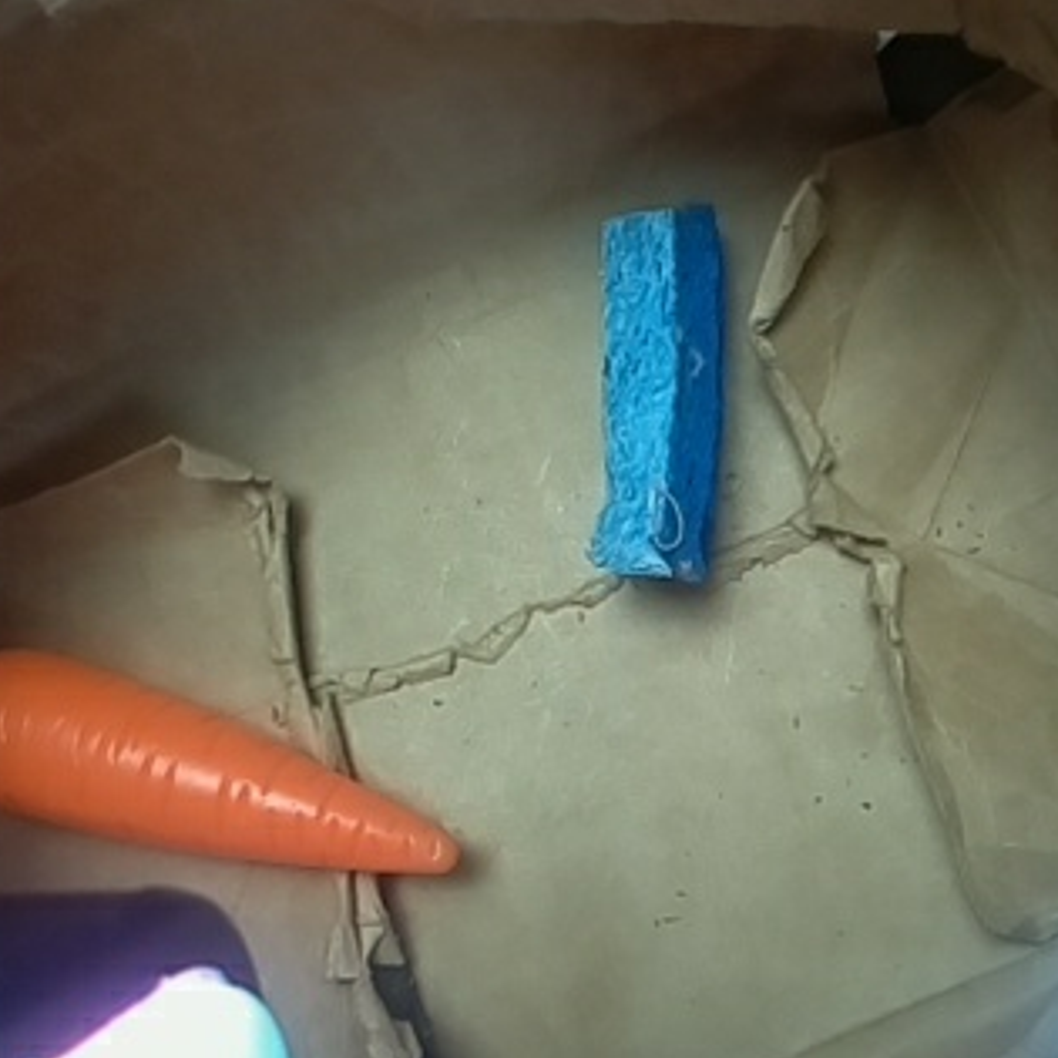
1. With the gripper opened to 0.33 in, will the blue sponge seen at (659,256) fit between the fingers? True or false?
false
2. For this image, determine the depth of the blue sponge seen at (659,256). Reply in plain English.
Judging by eye, the blue sponge seen at (659,256) is 7.7 in from the camera.
